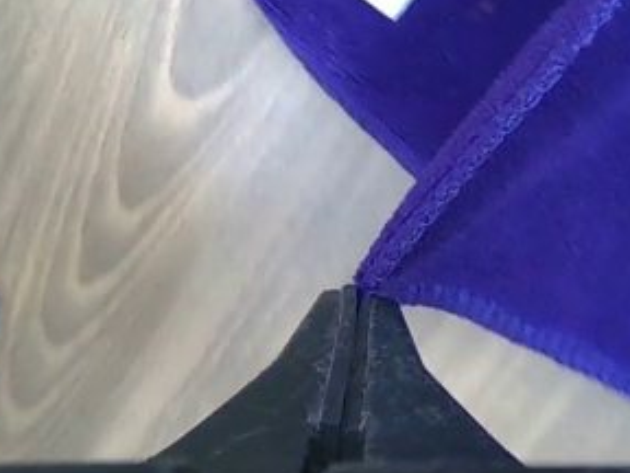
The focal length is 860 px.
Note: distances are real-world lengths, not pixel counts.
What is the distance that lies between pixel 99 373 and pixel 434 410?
185mm

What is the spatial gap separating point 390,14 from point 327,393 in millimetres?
130

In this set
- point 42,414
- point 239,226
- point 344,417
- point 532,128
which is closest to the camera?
point 344,417

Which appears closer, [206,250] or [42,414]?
[206,250]

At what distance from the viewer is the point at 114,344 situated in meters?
0.255

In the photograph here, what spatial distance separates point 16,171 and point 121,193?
30 millimetres

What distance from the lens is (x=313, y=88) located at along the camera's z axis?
8.54 inches

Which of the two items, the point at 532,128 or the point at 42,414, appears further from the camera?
the point at 42,414

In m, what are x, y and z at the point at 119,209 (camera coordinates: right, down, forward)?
(-0.053, -0.008, 0.240)

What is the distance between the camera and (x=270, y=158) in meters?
0.226

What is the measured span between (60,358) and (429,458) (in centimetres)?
20.2

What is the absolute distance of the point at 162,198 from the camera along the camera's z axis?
23.6cm

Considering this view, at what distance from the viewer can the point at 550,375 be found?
9.05 inches

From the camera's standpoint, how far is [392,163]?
21.9cm

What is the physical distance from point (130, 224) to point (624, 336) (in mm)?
135

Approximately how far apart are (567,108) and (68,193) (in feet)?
0.445

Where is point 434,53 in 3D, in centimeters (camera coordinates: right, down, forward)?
(2.9, -4.5, 20.6)

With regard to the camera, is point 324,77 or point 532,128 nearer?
point 532,128

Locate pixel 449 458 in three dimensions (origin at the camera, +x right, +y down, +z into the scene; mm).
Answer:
(12, 20, 78)

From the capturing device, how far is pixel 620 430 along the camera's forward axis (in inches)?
9.10

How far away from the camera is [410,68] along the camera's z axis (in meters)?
0.209

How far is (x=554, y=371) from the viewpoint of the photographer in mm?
229

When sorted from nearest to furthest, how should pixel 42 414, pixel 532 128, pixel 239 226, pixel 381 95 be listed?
1. pixel 532 128
2. pixel 381 95
3. pixel 239 226
4. pixel 42 414
